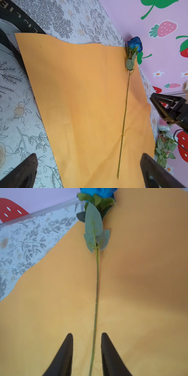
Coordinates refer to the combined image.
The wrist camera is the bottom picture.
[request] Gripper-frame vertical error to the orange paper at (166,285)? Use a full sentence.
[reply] Looking through the wrist camera, the vertical separation between the gripper's forward line and the orange paper at (166,285) is 1.5 cm up.
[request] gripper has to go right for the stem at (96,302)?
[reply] yes
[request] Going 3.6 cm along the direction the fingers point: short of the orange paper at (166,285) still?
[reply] yes
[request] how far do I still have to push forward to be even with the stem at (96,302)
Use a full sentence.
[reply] The axial distance from the jaws to the stem at (96,302) is 8.5 cm.
